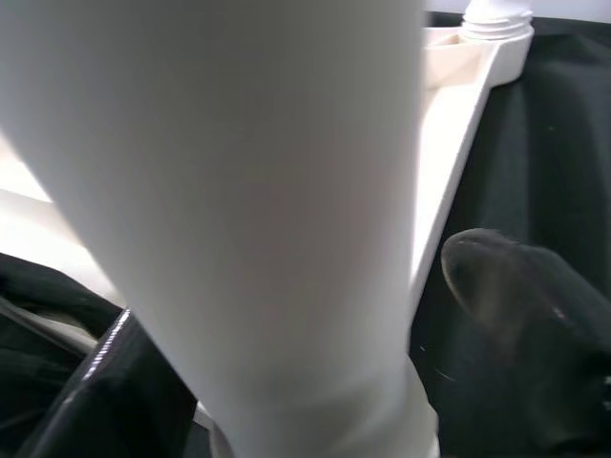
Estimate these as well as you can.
Could you estimate how much farther the surface at x=548, y=223 is from the camera than the surface at x=124, y=217?
a) 69 millimeters
b) 529 millimeters
c) 269 millimeters
d) 136 millimeters
Answer: d)
Please tell me the depth of the surface at x=465, y=190 as seen from the camera.
a) 120 millimeters
b) 215 millimeters
Answer: b)
What distance is the surface at x=501, y=208 from the camera at?
a) 200 millimeters
b) 353 millimeters
Answer: a)
Is it the surface at x=6, y=69 or the surface at x=495, y=24 that's farther from the camera?
a) the surface at x=6, y=69
b) the surface at x=495, y=24
Answer: b)
